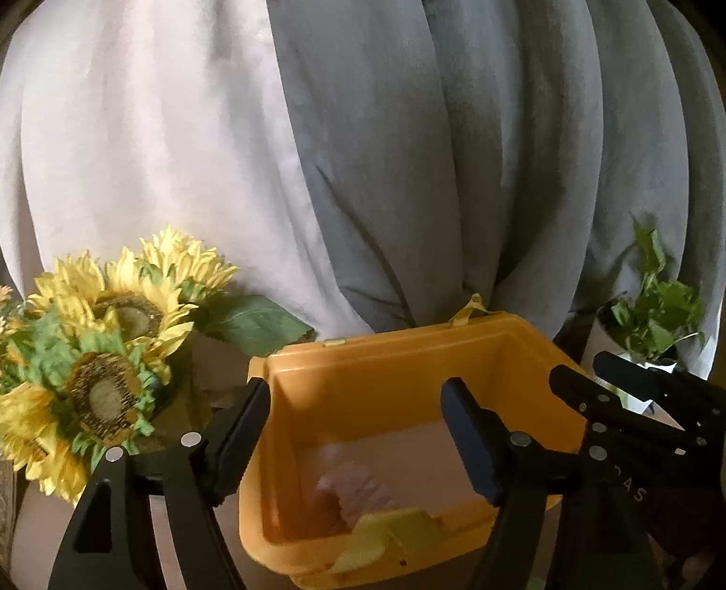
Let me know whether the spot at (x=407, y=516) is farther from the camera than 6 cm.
Yes

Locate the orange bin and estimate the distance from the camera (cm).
(x=406, y=363), 27.5 cm

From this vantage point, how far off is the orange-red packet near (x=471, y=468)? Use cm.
I don't see any orange-red packet in this image.

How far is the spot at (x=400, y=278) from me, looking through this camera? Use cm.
Maybe 30.4 cm.

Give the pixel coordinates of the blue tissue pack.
I don't see any blue tissue pack in this image.

